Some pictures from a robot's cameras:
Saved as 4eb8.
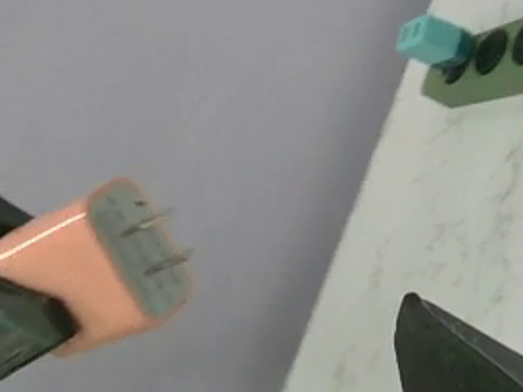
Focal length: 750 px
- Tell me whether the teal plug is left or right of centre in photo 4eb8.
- Right
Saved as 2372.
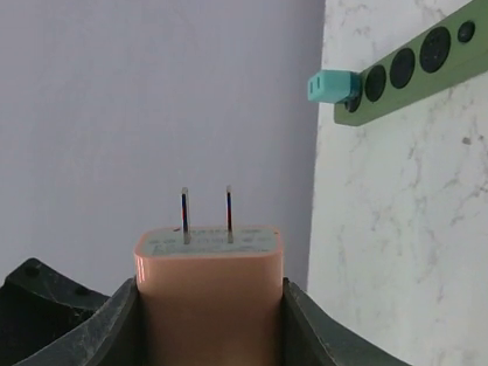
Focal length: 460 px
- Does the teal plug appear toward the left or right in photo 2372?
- Right
